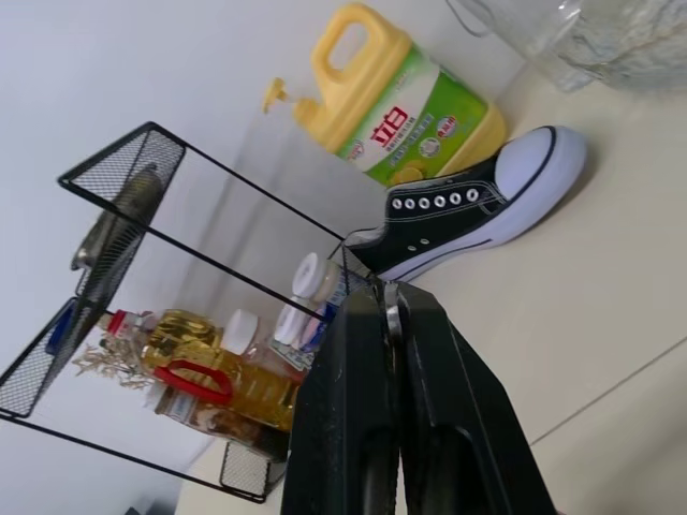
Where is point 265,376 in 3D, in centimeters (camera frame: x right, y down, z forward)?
(-9.3, 15.0, 55.0)

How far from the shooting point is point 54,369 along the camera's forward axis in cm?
47.7

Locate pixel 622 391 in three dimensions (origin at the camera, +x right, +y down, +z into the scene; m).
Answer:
(0.158, 0.072, 0.233)

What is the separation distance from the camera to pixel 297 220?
2.074ft

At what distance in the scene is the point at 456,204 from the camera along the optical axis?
38.9 cm

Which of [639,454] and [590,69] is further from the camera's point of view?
[590,69]

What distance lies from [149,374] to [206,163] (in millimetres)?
289

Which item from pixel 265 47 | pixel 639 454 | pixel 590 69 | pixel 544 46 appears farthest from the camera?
pixel 265 47

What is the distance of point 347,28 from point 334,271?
10.61 inches

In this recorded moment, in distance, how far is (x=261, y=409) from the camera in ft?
1.800

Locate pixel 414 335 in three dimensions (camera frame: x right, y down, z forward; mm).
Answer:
(13, 13, 73)

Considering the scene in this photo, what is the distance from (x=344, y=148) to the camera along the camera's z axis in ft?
1.551

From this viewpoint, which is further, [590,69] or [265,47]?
[265,47]

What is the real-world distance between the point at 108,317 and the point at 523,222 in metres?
0.497

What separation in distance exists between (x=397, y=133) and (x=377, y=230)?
0.110 metres

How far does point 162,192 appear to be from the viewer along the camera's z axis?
1.452 ft

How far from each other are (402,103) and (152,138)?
0.873 ft

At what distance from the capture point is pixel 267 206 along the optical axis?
0.620 metres

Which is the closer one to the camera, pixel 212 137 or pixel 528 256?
pixel 528 256

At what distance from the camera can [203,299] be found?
698 mm

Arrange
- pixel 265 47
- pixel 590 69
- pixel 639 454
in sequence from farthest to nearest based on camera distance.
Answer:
pixel 265 47
pixel 590 69
pixel 639 454

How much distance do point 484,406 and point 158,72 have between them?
1.913 feet

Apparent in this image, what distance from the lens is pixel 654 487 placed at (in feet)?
0.651
